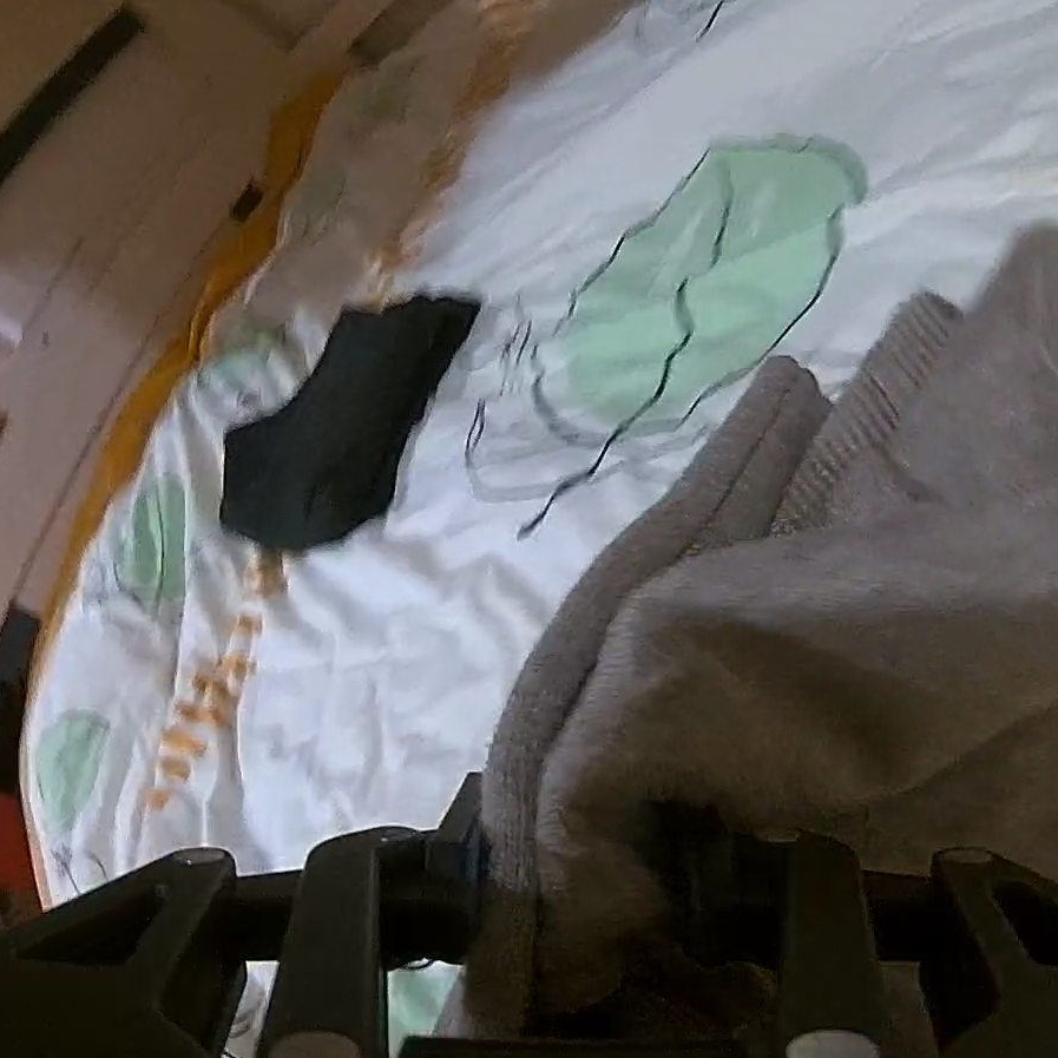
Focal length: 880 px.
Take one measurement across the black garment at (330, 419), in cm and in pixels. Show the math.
Physical size ≈ 22.0 cm
Edges: (270, 551), (384, 305)
Size in the image = √((384 - 270)² + (551 - 305)²) = 271 px
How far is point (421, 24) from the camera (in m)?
1.139
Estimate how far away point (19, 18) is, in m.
0.913
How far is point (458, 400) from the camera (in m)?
0.597
